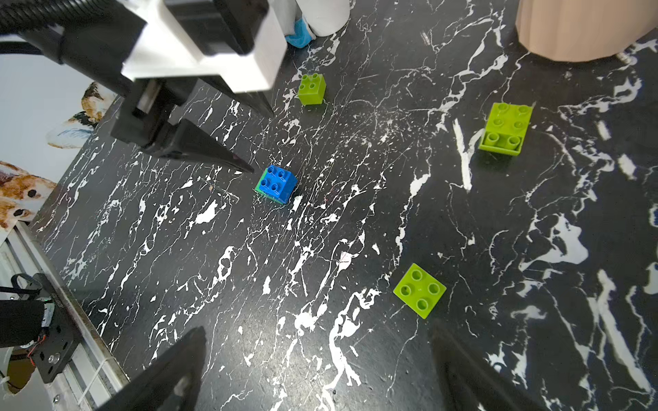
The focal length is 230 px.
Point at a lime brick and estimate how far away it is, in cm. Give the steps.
Position in the image: (313, 89)
Edge pixels: (298, 87), (324, 92)
Apparent size = √((324 − 298)² + (92 − 87)²) = 26 px
True size ≈ 3.8 cm
Distance = focal length × true size / apparent size = 230 × 3.8 / 26 = 33.6 cm
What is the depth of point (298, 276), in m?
0.264
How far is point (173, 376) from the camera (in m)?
0.072
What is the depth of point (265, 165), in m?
0.333
